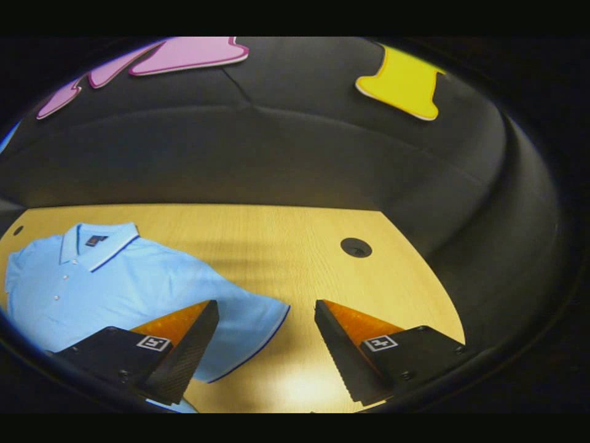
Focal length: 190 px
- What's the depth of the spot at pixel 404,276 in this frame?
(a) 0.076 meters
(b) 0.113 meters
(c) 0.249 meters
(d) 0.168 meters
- (c)
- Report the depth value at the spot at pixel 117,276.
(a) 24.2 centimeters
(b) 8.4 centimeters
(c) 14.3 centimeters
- (c)
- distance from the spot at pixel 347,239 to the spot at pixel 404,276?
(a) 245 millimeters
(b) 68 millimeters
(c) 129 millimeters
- (c)
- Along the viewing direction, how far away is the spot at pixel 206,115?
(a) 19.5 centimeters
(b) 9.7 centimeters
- (a)
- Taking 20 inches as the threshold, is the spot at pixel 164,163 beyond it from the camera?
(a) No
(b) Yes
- (a)
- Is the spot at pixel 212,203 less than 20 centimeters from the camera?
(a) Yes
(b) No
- (b)
